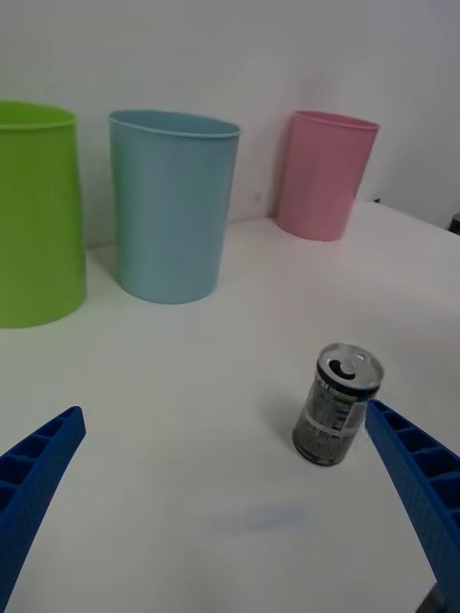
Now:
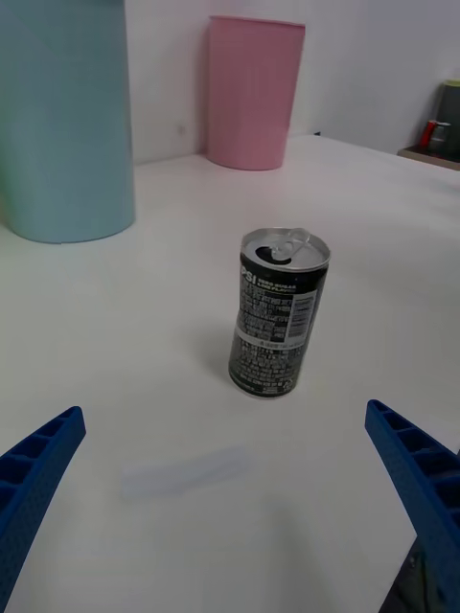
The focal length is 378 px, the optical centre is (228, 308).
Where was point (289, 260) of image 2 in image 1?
[354, 375]
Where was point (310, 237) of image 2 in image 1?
[370, 358]
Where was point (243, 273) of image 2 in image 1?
[318, 380]
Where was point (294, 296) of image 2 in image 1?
[354, 403]
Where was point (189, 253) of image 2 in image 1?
[261, 324]
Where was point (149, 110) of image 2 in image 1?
[234, 182]
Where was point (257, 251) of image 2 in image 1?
[330, 363]
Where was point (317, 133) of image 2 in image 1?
[377, 200]
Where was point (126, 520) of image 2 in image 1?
[221, 544]
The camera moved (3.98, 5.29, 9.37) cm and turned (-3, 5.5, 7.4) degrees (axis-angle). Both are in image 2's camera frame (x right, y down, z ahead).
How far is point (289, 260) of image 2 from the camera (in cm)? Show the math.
Match in image 1: (354, 375)
Lens distortion: small
Without the rotation = (354, 375) rotated by (3, -5.5, -7.4) degrees = (320, 339)
Disparity in y = 339 - 260 = 79 px
Pixels from centre = 339 - 308 = 31 px
Depth = (focal length * move down - pixels from centre * move ahead) / disparity = (378 * 5.29 - 31 * 9.37) / 79 = (1999.62 - 290.47) / 79 = 1709.15 / 79 = 21.6 cm
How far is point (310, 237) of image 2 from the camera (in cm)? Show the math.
Match in image 1: (370, 358)
Lens distortion: small
Without the rotation = (370, 358) rotated by (3, -5.5, -7.4) degrees = (333, 321)
Disparity in y = 321 - 237 = 84 px
Pixels from centre = 321 - 308 = 13 px
Depth = (focal length * move down - pixels from centre * move ahead) / disparity = (378 * 5.29 - 13 * 9.37) / 84 = (1999.62 - 121.81) / 84 = 1877.81 / 84 = 22.4 cm
